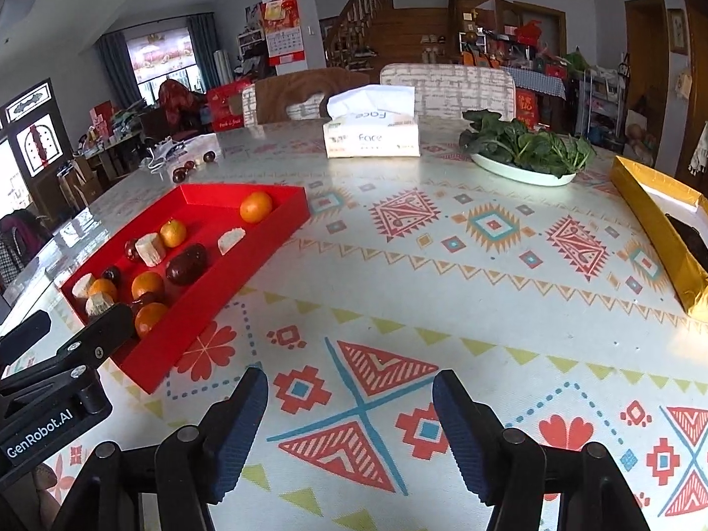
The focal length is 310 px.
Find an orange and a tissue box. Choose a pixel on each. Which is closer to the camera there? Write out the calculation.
Orange: at (258, 204), depth ≈ 29.9 cm
Tissue box: at (368, 132), depth ≈ 39.4 cm
Depths: 29.9 < 39.4
Closer to the camera: orange
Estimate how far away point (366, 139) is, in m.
0.40
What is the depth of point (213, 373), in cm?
19.2
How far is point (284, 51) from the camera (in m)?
2.00
